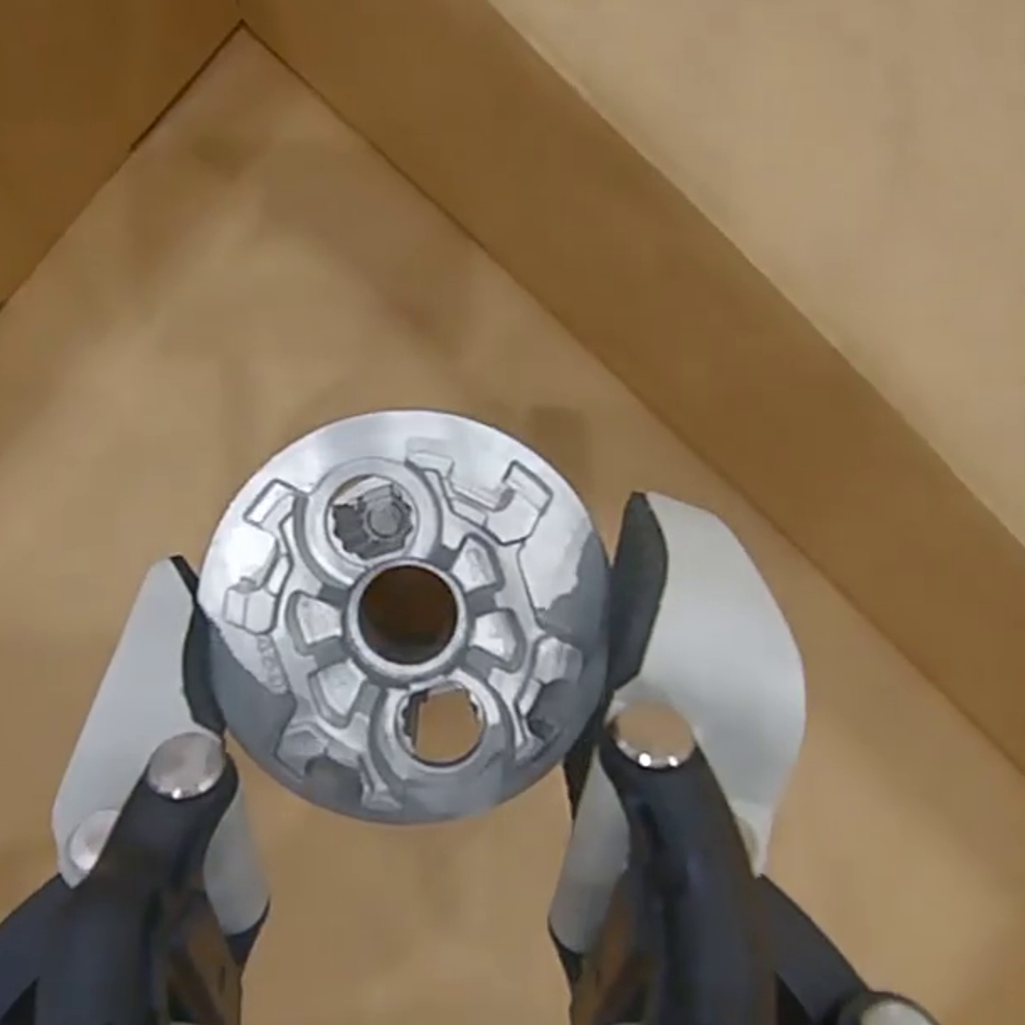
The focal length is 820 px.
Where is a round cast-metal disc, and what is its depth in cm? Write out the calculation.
Position in the image: (408, 635)
Opposite edges: (403, 411), (403, 822)
Size in the image = 822 - 411 = 411 px
Real size ≈ 5.6 cm
Distance from the camera = focal length × real size / size in the image = 820 × 5.6 / 411 = 11.2 cm
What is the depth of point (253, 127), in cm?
15.9
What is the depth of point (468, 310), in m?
0.168
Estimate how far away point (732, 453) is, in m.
0.161
